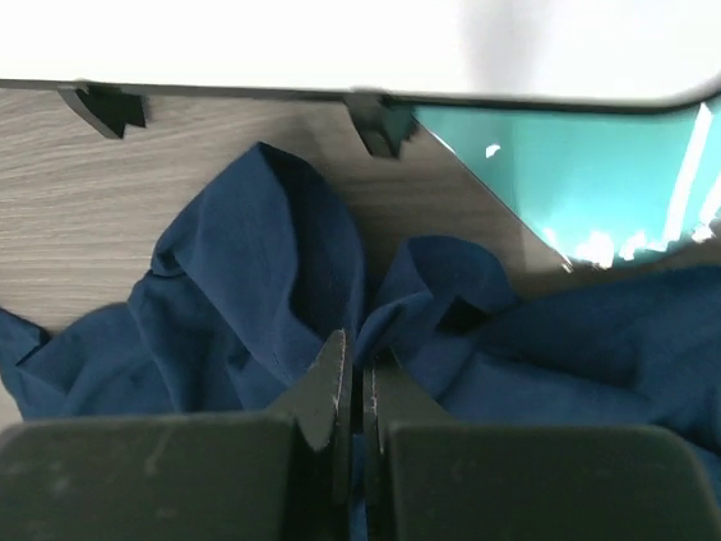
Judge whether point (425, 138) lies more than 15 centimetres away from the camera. yes
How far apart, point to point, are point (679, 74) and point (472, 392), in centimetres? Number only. 13.5
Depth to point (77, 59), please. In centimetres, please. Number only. 21.6
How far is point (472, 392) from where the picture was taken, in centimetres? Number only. 20.8
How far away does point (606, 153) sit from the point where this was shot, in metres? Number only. 0.175
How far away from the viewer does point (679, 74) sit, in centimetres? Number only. 12.5
